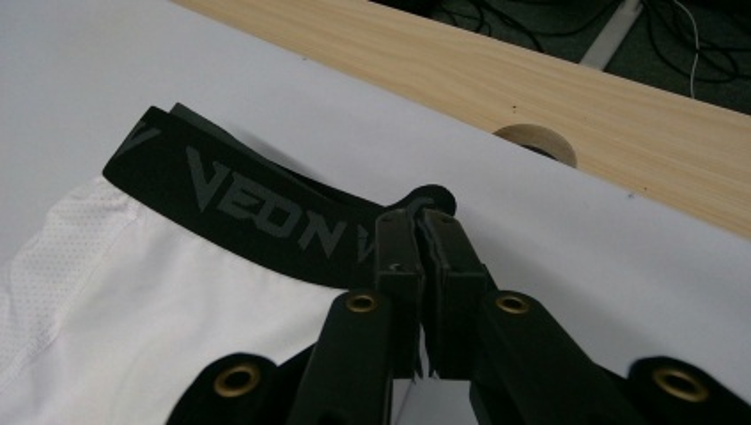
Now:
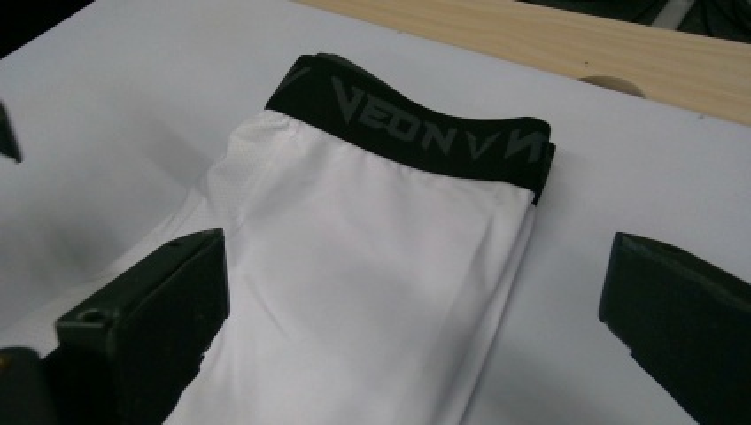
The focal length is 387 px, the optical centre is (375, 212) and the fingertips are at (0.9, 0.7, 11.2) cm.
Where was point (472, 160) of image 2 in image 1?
[357, 263]
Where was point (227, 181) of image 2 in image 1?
[39, 277]
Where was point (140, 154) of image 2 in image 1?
out of view
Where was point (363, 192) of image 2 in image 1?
[217, 304]
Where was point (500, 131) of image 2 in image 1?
[396, 221]
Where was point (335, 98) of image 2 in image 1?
[189, 176]
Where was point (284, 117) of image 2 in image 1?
[121, 195]
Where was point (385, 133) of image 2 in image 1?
[251, 226]
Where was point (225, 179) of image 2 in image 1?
[36, 275]
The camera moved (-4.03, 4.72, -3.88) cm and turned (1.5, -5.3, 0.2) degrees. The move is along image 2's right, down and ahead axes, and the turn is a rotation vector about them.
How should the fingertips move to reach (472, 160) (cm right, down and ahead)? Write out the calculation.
Match in image 1: (357, 263)
Lens distortion: small
With the camera's turn undone = (357, 263) rotated by (-1.5, 5.3, -0.2) degrees = (393, 273)
Parallax in y = 273 − 160 = 113 px
Pixels from centre = 273 − 212 = 61 px
Depth = (focal length × move down − pixels from centre × move ahead) ÷ parallax = (387 × 4.72 − 61 × (-3.88)) ÷ 113 = (1826.64 − (-236.68)) ÷ 113 = 2063.32 ÷ 113 = 18.3 cm
Right of the camera = (x − centre x) × depth ÷ focal length = (472 − 375) × 18.3 ÷ 387 = 4.6 cm
Down from the camera = (y − centre y) × depth ÷ focal length = (160 − 212) × 18.3 ÷ 387 = -2.5 cm
From the fingertips = (right, down, depth) − fingertips = (4.6, -2.5, 18.3) − (0.9, 0.7, 11.2) = (3.7, -3.2, 7.1) cm
Between the fingers? no
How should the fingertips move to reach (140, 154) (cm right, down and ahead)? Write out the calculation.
Match in image 1: out of view, so can't triangulate
Depth by eye ≈ 27.5 cm
Right of the camera = (x − centre x) × depth ÷ focal length = (140 − 375) × 27.5 ÷ 387 = -16.7 cm
Down from the camera = (y − centre y) × depth ÷ focal length = (154 − 212) × 27.5 ÷ 387 = -4.1 cm
From the fingertips = (right, down, depth) − fingertips = (-16.7, -4.1, 27.5) − (0.9, 0.7, 11.2) = (-17.6, -4.8, 16.3) cm
Between the fingers? no
